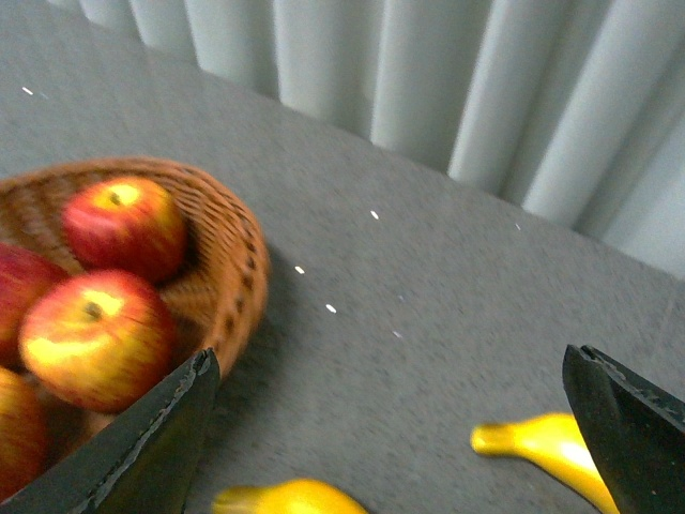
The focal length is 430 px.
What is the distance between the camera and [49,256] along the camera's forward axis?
314 millimetres

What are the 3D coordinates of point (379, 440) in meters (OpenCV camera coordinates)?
(0.022, 0.107, 0.255)

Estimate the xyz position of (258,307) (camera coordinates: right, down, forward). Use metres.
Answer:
(-0.049, 0.026, 0.247)

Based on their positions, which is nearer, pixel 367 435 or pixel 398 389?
pixel 367 435

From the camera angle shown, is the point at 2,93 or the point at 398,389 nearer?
the point at 398,389

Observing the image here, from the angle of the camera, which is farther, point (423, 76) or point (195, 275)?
point (423, 76)

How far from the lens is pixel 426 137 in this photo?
463 mm

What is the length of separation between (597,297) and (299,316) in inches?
9.35

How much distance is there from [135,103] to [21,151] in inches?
5.74

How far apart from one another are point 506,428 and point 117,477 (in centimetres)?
22.7

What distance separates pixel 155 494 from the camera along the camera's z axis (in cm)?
7.3

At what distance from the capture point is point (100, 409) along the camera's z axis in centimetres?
22.1

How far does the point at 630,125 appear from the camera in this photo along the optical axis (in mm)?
341

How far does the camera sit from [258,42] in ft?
1.689

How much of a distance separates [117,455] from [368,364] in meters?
0.235

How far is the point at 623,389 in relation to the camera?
3.14 inches

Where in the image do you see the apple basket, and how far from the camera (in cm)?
(241, 257), 27.1 cm

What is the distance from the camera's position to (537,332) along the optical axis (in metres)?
0.312
